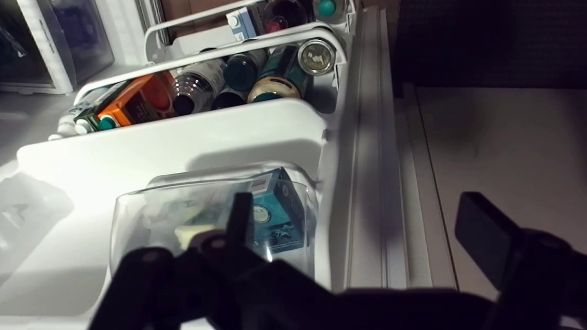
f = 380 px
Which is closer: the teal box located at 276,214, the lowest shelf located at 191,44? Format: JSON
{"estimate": "teal box"}
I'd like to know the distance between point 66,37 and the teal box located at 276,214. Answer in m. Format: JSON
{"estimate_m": 1.080}
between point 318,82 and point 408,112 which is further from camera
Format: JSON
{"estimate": "point 408,112"}
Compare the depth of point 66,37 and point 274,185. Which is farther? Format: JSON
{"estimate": "point 66,37"}
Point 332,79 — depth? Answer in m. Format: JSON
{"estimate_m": 0.730}
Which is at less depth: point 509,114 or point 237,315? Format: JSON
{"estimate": "point 237,315"}
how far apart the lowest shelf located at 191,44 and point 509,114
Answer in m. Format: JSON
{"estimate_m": 1.011}
